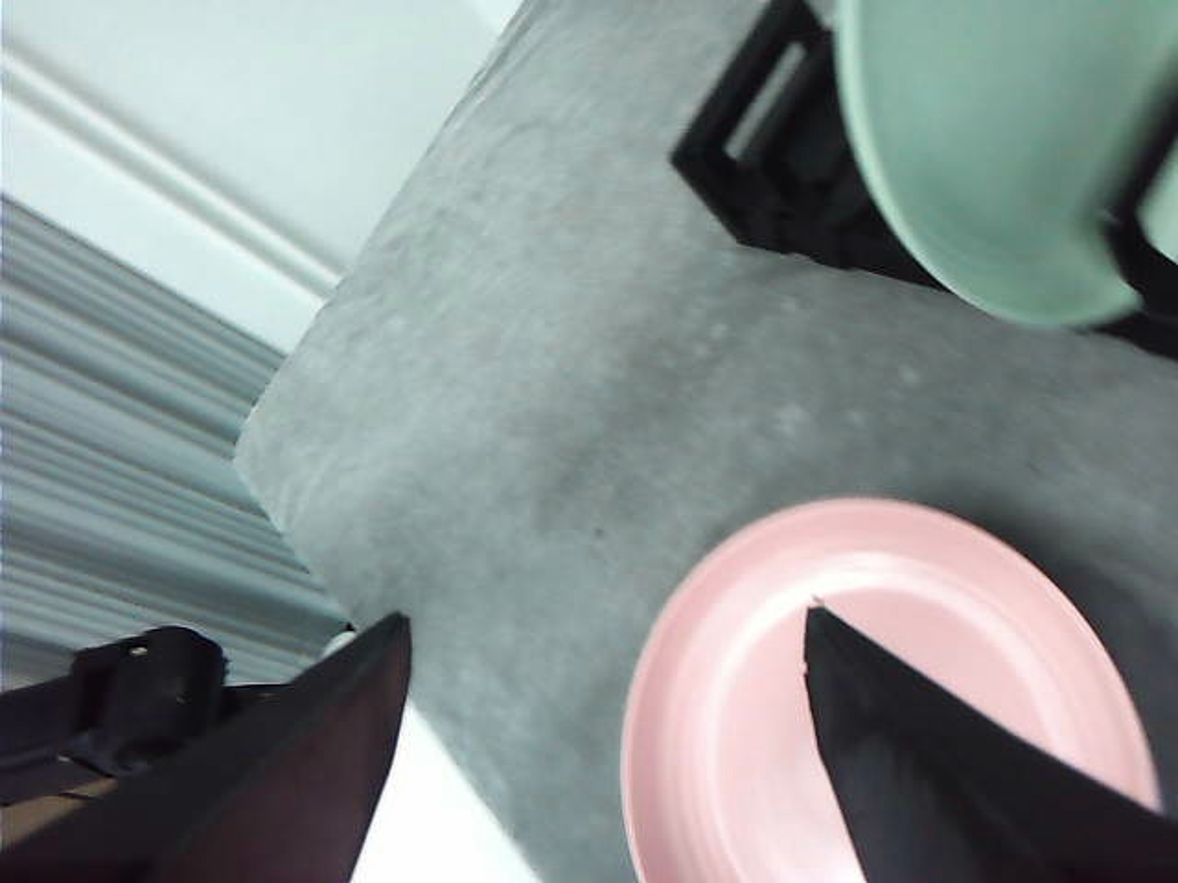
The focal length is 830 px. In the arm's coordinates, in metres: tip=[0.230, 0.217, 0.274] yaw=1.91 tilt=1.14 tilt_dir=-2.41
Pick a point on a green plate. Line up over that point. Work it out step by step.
Green plate: pixel (1000, 114)
Spot straight below the gripper: (1070, 872)
Error right in the image ~ 0.074 m (measured parallel to the ground, though from here the point appears left of the landing spot)
Error up in the image ~ 0.233 m
Image right, in the arm's axes = (cos(yaw), sin(yaw)) = (cos(1.91), sin(1.91)) = (-0.333, 0.943)
Image up, in the arm's axes = (-sin(yaw), cos(yaw)) = (-0.943, -0.333)
Move = error right * image right + error up * image up = 0.074 * (-0.333, 0.943) + 0.233 * (-0.943, -0.333) = (-0.244, -0.008) m
Target = tip + move = (0.230, 0.217) + (-0.244, -0.008) = (-0.014, 0.209) m
Length of the move = sqrt((-0.244)**2 + (-0.008)**2) = 0.244 m
Lined up to begin with (within 0.02 m)? 0.244 >= 0.02, so no
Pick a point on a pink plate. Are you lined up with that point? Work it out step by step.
Pink plate: pixel (726, 790)
Spot straight below the gripper: (1070, 872)
Error right in the image ~ -0.122 m
Error up in the image ~ 0.041 m
Image right, in the arm's axes = (cos(yaw), sin(yaw)) = (cos(1.91), sin(1.91)) = (-0.333, 0.943)
Image up, in the arm's axes = (-sin(yaw), cos(yaw)) = (-0.943, -0.333)
Move = error right * image right + error up * image up = -0.122 * (-0.333, 0.943) + 0.041 * (-0.943, -0.333) = (0.002, -0.129) m
Target = tip + move = (0.230, 0.217) + (0.002, -0.129) = (0.232, 0.088) m
Length of the move = sqrt(0.002**2 + (-0.129)**2) = 0.129 m
Lined up (within 0.02 m)? 0.129 >= 0.02, so no
